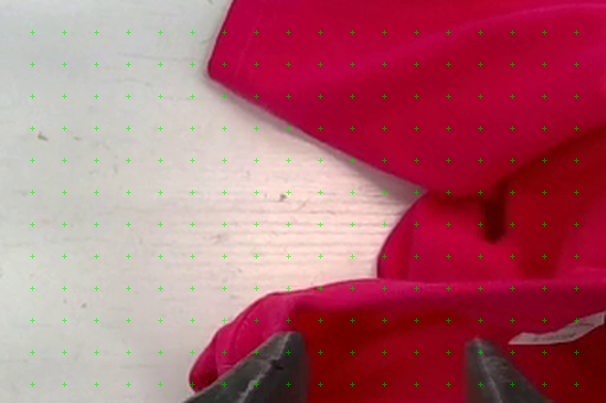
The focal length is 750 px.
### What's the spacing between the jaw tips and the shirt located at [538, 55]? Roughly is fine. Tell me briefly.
Distance from the claw tips to the shirt located at [538, 55] is estimated at 15 centimetres.

